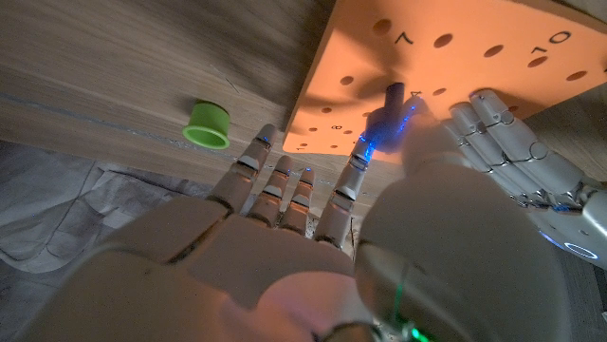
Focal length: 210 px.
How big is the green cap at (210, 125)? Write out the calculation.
Actual size ≈ 5.1 cm
Endpoints: (201, 145), (220, 107)
Size in pixels = √((220 - 201)² + (145 - 107)²) = 42 px
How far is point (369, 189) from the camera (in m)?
0.482
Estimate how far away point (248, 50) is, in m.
0.166
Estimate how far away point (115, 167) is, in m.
0.501
